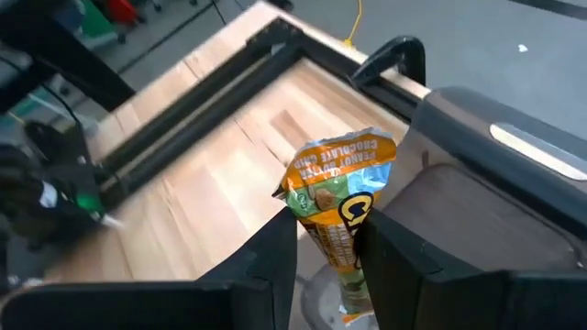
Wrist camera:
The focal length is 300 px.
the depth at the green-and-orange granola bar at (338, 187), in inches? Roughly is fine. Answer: 3 in
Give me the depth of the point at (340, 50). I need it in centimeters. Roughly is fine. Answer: 35 cm
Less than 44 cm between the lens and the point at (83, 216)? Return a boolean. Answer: True
